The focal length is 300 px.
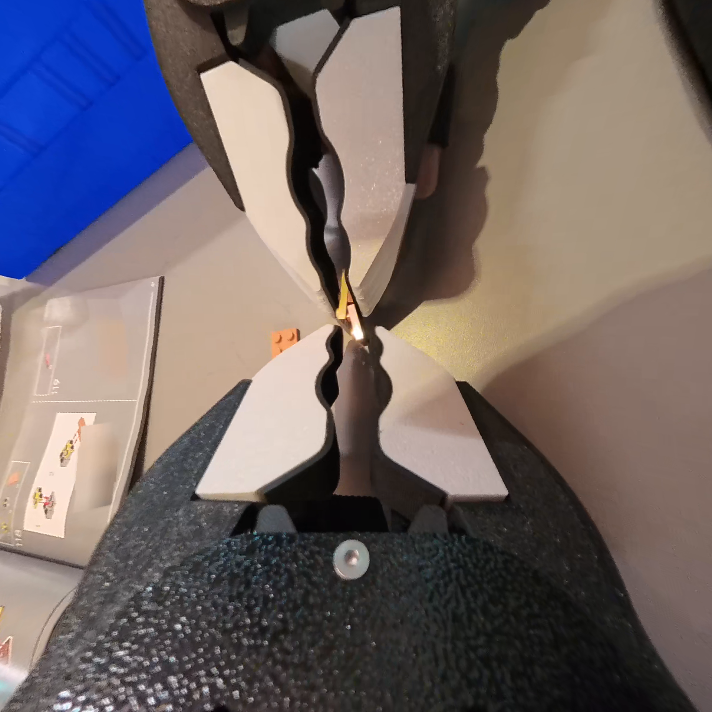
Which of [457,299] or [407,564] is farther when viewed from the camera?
[457,299]

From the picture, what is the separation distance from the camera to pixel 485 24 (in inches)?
6.33

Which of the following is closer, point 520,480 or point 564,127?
point 520,480

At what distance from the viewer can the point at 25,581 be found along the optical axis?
0.546 ft

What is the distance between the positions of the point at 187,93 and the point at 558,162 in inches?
6.06

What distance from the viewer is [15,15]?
0.457 ft

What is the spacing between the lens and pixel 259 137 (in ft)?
0.332

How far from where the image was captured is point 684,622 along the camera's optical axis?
0.326ft

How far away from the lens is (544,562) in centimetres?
5.2

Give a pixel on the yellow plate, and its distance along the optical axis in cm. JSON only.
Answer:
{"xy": [341, 298], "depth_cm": 13.2}

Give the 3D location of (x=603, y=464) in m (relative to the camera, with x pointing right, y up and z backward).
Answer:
(0.094, -0.041, -0.113)

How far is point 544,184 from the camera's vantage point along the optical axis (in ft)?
0.451

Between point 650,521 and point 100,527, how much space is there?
27.0 cm

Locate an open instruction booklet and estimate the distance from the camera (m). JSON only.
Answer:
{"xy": [77, 404], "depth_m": 0.213}

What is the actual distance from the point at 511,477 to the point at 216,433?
71 millimetres

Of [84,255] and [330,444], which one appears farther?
[84,255]

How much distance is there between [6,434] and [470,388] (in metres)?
0.352

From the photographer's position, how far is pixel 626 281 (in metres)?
0.121

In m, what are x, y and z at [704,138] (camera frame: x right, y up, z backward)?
(0.140, 0.088, -0.120)
